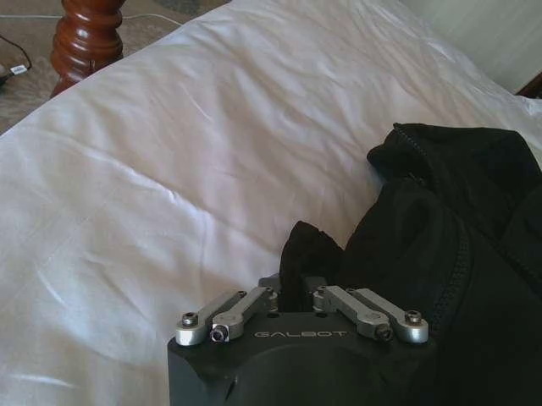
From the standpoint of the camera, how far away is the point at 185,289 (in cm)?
19.6

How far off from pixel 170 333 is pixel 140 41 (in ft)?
5.220

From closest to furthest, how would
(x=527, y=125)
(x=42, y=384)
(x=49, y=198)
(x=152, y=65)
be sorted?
1. (x=42, y=384)
2. (x=49, y=198)
3. (x=152, y=65)
4. (x=527, y=125)

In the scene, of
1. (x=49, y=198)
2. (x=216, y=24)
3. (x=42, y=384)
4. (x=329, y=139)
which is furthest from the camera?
(x=216, y=24)

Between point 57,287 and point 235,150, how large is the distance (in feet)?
0.548

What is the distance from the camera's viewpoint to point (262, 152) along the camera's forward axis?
0.304 meters

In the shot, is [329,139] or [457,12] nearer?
[329,139]

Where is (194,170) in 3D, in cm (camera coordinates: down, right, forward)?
(-2.7, -5.8, 24.8)

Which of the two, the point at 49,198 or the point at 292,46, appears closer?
the point at 49,198

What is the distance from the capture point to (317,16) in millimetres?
639

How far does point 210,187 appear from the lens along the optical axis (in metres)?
0.248

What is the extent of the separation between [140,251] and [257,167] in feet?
0.422

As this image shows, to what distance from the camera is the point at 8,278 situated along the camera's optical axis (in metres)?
0.156

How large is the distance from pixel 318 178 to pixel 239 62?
17.4 centimetres

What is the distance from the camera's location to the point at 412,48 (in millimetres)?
912

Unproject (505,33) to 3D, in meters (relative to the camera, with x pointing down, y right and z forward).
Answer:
(-1.518, 2.023, 2.888)

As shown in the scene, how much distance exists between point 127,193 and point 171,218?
31mm

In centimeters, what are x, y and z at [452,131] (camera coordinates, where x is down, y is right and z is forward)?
(-9.8, 23.3, 43.0)

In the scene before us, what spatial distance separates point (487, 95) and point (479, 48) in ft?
8.427

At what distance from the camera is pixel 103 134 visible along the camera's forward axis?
229 millimetres

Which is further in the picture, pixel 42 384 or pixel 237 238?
pixel 237 238

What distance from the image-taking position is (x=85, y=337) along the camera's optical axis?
15.9cm

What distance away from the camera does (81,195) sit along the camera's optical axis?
194 mm
